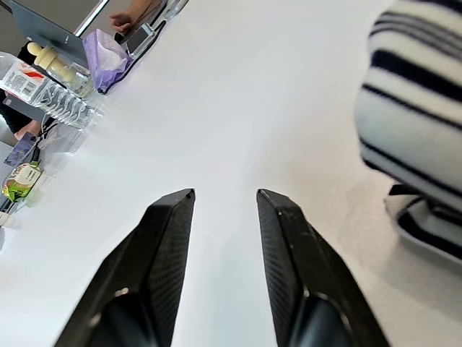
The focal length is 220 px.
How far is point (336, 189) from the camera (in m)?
0.09
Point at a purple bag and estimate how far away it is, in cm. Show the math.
Location: (110, 61)
Opposite edges: (89, 69), (118, 44)
Size in the image = √((118 − 89)² + (69 − 44)²) = 38 px
Actual size ≈ 9.3 cm
Distance = focal length × actual size / size in the image = 220 × 9.3 / 38 = 53.8 cm
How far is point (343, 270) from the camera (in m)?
0.06
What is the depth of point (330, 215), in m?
0.09
